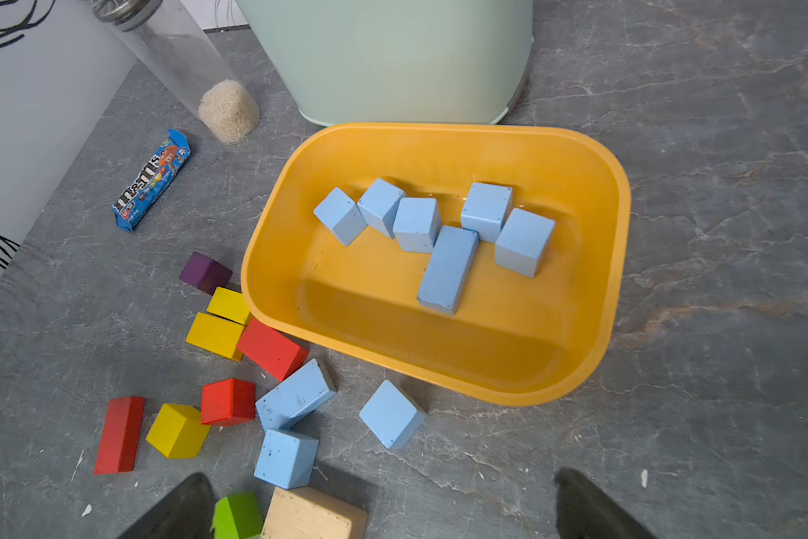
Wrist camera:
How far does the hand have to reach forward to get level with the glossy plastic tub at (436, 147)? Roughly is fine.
Around 22 cm forward.
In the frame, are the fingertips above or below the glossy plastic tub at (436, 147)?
In the frame, the fingertips are below the glossy plastic tub at (436, 147).
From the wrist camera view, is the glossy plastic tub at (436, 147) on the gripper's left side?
No
